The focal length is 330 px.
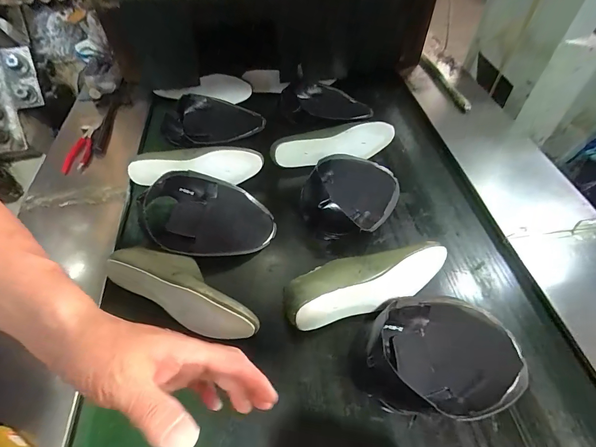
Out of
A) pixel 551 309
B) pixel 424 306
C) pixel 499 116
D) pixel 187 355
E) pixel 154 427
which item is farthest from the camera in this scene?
pixel 499 116

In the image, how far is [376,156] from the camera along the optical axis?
87.3 cm

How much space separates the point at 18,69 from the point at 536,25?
1.539 meters

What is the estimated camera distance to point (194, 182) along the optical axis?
0.734m

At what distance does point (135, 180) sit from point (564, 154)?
3.806 feet

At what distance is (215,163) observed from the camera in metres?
0.733

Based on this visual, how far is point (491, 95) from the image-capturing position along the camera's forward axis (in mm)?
1071

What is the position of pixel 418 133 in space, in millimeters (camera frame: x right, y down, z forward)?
(337, -252, 927)

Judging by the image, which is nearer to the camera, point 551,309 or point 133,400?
point 133,400

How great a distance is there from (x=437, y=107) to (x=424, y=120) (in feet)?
0.667

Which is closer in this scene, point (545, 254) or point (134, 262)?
point (134, 262)

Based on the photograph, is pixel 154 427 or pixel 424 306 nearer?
pixel 154 427

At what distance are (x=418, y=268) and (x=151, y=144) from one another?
0.853 metres

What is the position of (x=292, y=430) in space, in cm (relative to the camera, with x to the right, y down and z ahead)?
(-0.8, 30.1, 48.3)

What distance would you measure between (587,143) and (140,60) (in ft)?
4.351

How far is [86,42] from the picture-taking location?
1.119m

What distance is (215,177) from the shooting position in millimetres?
733

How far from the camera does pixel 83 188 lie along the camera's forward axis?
2.461 feet

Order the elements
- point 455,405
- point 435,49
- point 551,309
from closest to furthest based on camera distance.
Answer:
point 455,405 → point 551,309 → point 435,49

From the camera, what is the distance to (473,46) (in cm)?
123.7

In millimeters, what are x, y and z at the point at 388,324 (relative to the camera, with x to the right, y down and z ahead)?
(147, 165, 542)

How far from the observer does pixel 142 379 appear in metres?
0.211

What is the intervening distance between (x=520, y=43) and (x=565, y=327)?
98.2cm
